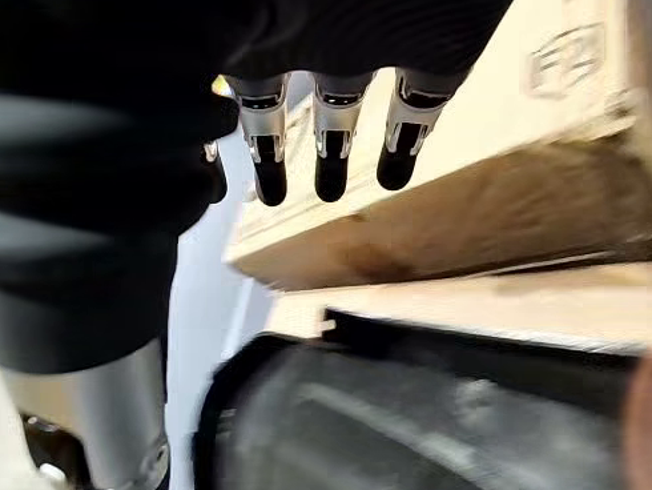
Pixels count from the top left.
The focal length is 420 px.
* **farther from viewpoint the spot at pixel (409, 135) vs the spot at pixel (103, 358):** The spot at pixel (409, 135)
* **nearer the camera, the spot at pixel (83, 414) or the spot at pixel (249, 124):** The spot at pixel (83, 414)
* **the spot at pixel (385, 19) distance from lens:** 7.4 cm
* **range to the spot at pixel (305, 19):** 6.9 cm
